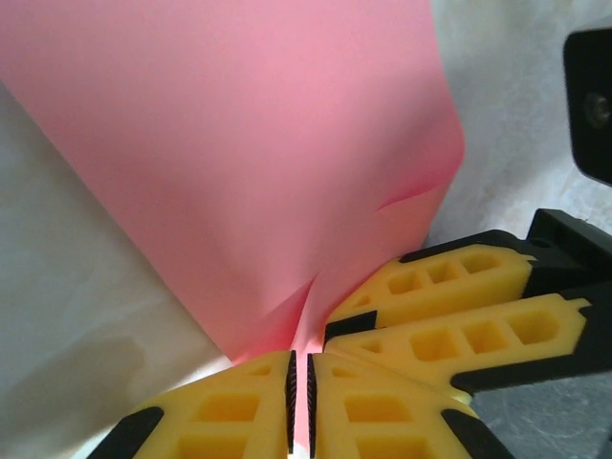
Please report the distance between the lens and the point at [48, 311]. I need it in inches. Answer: 2.7 in
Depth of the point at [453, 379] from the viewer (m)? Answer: 0.081 m
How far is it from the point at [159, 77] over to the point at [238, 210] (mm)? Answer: 32 mm
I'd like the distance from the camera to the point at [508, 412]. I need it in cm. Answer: 7.7 cm
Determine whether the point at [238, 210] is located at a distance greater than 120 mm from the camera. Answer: no
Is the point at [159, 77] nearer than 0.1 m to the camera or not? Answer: yes
